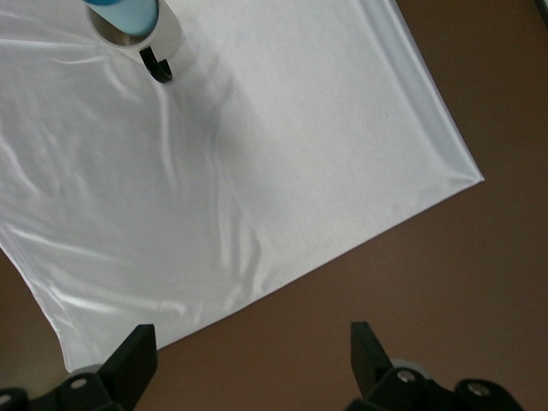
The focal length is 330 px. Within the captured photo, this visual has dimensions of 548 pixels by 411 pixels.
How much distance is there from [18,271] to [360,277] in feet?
1.79

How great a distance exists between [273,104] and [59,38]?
0.33 metres

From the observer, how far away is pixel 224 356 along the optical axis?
53.1 cm

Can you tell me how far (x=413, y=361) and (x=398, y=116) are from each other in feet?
1.24

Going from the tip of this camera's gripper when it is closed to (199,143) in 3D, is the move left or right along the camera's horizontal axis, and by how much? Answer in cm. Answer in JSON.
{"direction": "left", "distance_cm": 10.2}

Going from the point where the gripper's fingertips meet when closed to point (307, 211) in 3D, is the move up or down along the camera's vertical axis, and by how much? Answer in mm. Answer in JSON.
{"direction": "up", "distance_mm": 52}

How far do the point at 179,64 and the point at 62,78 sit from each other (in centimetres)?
17.8

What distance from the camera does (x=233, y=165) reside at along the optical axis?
0.49 meters

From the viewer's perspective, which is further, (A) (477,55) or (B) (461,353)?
(B) (461,353)

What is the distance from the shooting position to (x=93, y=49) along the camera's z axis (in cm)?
48.2

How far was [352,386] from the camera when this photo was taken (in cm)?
52.7

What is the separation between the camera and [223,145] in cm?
49.2

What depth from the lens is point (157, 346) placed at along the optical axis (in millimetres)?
532

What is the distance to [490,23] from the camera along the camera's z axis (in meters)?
0.46

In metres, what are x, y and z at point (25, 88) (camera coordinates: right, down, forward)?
(-0.377, -0.178, 0.494)

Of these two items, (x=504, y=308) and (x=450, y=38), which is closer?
(x=450, y=38)

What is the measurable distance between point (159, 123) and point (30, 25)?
0.772 feet

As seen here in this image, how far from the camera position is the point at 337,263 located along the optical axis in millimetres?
506

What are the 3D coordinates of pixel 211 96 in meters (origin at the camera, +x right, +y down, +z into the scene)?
(-0.095, -0.162, 0.485)

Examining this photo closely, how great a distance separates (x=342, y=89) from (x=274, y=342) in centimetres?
40.0

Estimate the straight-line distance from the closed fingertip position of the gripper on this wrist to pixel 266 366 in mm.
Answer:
415

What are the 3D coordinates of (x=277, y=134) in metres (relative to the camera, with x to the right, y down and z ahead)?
(0.003, -0.107, 0.487)

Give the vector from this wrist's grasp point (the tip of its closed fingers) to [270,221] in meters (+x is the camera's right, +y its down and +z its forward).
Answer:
(0.002, -0.038, 0.338)

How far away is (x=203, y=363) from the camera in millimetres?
534
